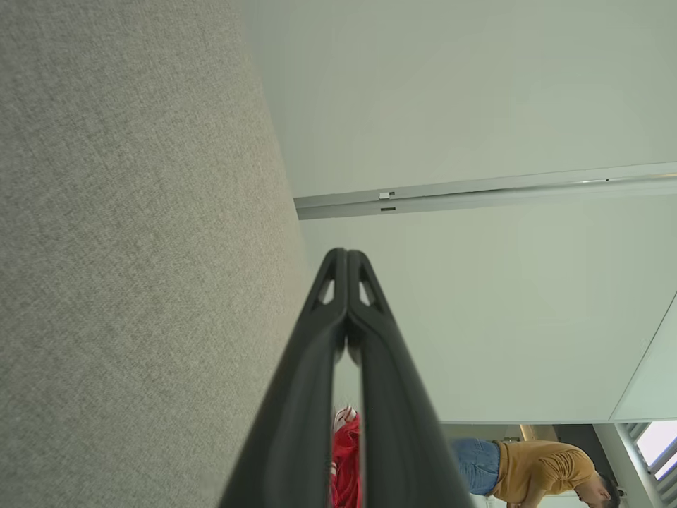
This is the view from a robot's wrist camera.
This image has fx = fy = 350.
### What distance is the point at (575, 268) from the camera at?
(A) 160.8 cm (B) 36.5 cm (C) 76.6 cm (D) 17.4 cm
(C)

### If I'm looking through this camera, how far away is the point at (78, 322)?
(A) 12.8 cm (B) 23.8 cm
(A)

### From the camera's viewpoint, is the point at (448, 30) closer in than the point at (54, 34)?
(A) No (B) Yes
(A)

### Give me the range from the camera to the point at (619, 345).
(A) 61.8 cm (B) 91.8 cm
(B)

